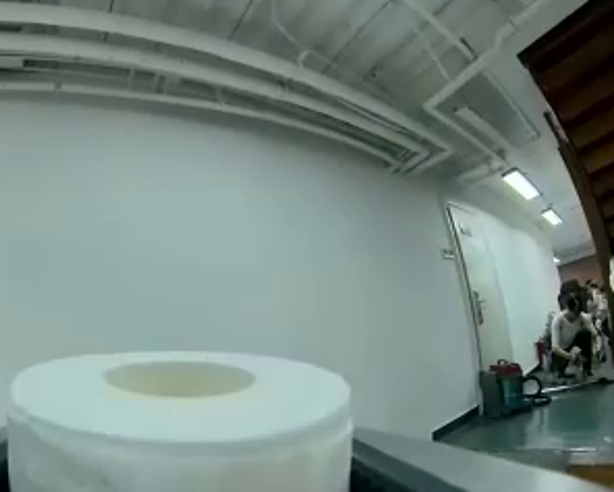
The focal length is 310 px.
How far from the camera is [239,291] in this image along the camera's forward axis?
159.7cm

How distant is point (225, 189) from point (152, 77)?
0.847 meters

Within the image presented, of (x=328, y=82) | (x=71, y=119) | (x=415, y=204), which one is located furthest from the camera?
(x=415, y=204)

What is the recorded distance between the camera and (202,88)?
6.008 feet

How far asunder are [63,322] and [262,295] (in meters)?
1.018

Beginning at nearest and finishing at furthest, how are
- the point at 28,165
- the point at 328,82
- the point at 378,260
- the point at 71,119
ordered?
the point at 28,165 < the point at 71,119 < the point at 328,82 < the point at 378,260

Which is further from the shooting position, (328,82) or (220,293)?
(328,82)

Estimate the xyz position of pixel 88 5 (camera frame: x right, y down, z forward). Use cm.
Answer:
(-102.7, -137.0, 119.1)

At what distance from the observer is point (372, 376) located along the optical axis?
202.4cm

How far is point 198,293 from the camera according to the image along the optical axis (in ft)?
4.734

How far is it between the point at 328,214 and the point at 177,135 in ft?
3.699

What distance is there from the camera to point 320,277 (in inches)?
78.72

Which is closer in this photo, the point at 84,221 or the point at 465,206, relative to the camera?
the point at 84,221

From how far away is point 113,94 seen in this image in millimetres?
1393

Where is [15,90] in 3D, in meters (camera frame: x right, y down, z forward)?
(-1.483, -0.936, 1.122)

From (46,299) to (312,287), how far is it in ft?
4.752

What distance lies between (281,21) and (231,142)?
0.816 m

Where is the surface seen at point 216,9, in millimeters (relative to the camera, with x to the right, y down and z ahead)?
(-401, -1379, 1559)

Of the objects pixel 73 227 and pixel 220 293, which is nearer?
pixel 73 227

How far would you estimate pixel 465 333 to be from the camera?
3.019 m

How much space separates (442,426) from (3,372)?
9.777ft

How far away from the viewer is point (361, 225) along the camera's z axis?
96.50 inches

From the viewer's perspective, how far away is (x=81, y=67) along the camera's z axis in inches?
54.36
